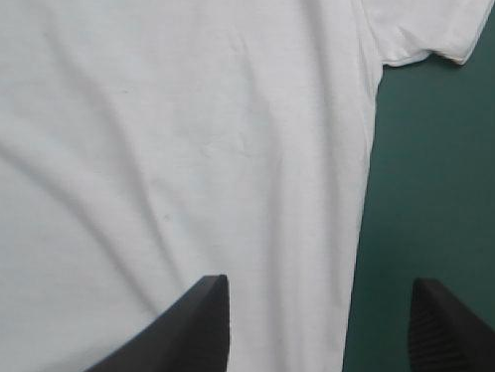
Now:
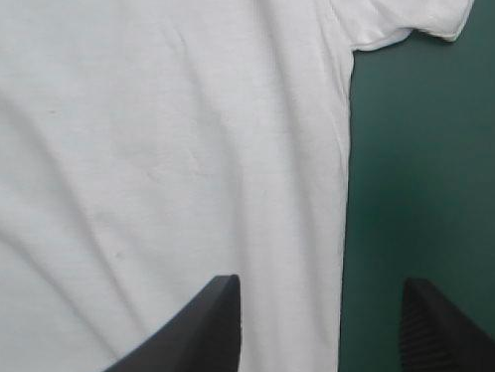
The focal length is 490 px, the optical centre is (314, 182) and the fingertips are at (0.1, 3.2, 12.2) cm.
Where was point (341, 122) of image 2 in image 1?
[369, 118]
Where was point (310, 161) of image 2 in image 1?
[341, 147]
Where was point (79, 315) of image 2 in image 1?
[121, 270]
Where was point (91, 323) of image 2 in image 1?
[134, 276]
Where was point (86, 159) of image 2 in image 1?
[149, 133]
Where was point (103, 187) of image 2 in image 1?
[161, 157]
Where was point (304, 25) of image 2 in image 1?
[347, 40]
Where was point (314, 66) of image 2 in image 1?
[351, 72]
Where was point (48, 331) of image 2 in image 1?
[91, 282]
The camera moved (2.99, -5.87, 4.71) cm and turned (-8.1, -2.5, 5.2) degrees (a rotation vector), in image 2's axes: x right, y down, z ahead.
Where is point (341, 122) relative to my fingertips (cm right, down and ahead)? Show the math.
In image 1: (369, 118)
Lens distortion: small
Without the rotation = (369, 118) rotated by (8.1, 2.5, -5.2) degrees = (383, 39)
Disparity in y = 39 - 122 = -83 px
Pixels from centre = 39 - 182 = -143 px
Depth = (focal length × move down - pixels from centre × move ahead) / disparity = (490 × (-5.87) - (-143) × 4.71) / (-83) = (-2876.3 - (-673.53)) / (-83) = -2202.77 / (-83) = 26.5 cm
Right of the camera = (x - centre x) × depth / focal length = (341 - 314) × 26.5 / 490 = 1.5 cm
Down from the camera = (y - centre y) × depth / focal length = (122 - 182) × 26.5 / 490 = -3.2 cm
From the fingertips = (right, down, depth) - fingertips = (1.5, -3.2, 26.5) - (0.1, 3.2, 12.2) = (1.4, -6.4, 14.3) cm
Between the fingers? no
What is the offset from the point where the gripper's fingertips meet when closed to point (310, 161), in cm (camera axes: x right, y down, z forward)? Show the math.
In image 1: (341, 147)
Lens distortion: small
Without the rotation = (341, 147) rotated by (8.1, 2.5, -5.2) degrees = (357, 73)
Disparity in y = 73 - 161 = -88 px
Pixels from centre = 73 - 182 = -109 px
Depth = (focal length × move down - pixels from centre × move ahead) / disparity = (490 × (-5.87) - (-109) × 4.71) / (-88) = (-2876.3 - (-513.39)) / (-88) = -2362.91 / (-88) = 26.9 cm
Right of the camera = (x - centre x) × depth / focal length = (310 - 314) × 26.9 / 490 = -0.2 cm
Down from the camera = (y - centre y) × depth / focal length = (161 - 182) × 26.9 / 490 = -1.2 cm
From the fingertips = (right, down, depth) - fingertips = (-0.2, -1.2, 26.9) - (0.1, 3.2, 12.2) = (-0.3, -4.4, 14.7) cm
Between the fingers? no
